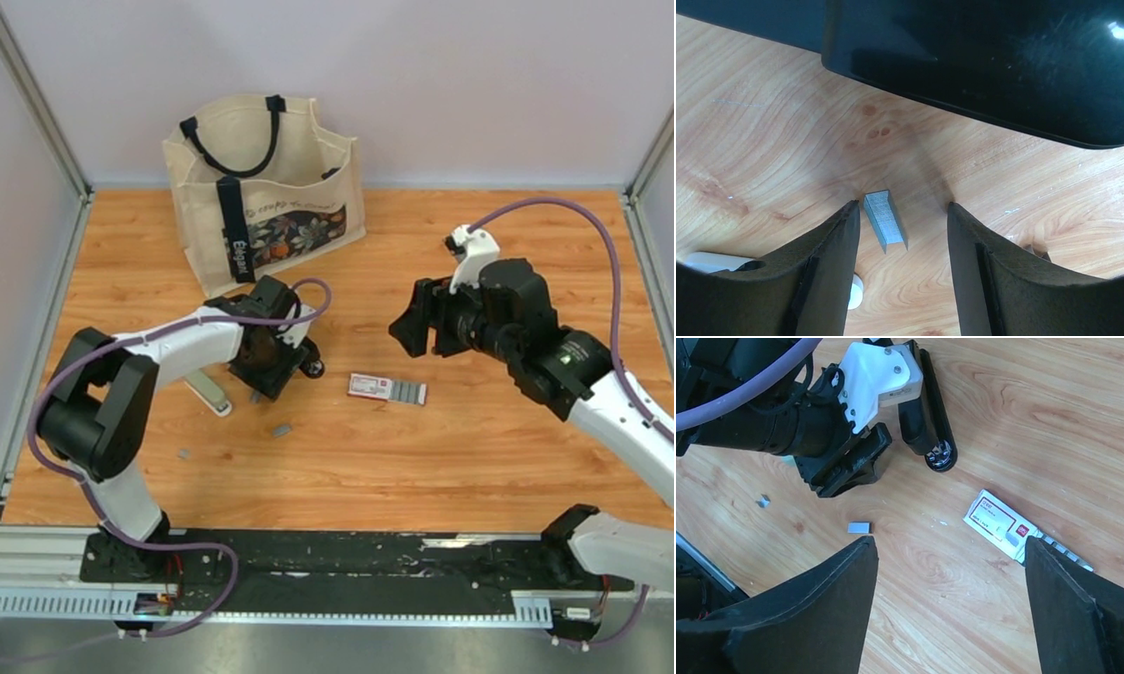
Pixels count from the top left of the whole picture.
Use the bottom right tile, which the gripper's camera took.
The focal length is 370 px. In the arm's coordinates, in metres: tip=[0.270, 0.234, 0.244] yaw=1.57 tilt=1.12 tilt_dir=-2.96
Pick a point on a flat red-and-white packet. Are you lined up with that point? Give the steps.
Flat red-and-white packet: at (1003, 522)
Where the gripper would land if it went straight down: (1030, 566)
Gap right in the image ≈ -0.023 m
Gap up in the image ≈ 0.042 m
Image right, in the arm's axes = (cos(yaw), sin(yaw)) = (cos(1.57), sin(1.57)) = (0.001, 1.000)
Image up, in the arm's axes = (-sin(yaw), cos(yaw)) = (-1.000, 0.001)
Move = gap right × image right + gap up × image up = -0.023 × (0.001, 1.000) + 0.042 × (-1.000, 0.001) = (-0.042, -0.023) m
Target = tip + move = (0.270, 0.234) + (-0.042, -0.023) = (0.228, 0.211) m
Distance to move = √((-0.042)² + (-0.023)²) = 0.048 m
Lined up (within 0.02 m)? 0.048 ≥ 0.02, so no
